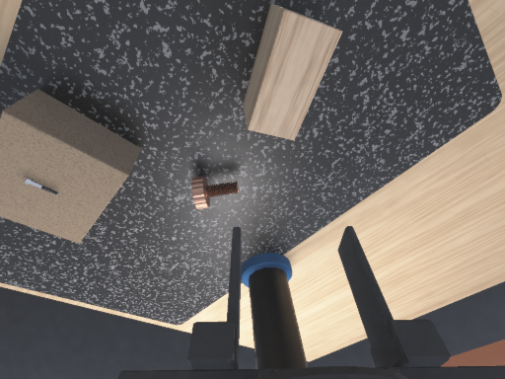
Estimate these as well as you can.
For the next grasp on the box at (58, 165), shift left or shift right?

Left.

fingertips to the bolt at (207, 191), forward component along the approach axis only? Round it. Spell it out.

Fourteen centimetres.

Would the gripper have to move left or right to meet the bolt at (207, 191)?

Left.

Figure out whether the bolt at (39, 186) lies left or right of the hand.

Left.

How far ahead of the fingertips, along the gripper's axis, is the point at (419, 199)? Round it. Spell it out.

Twenty centimetres.

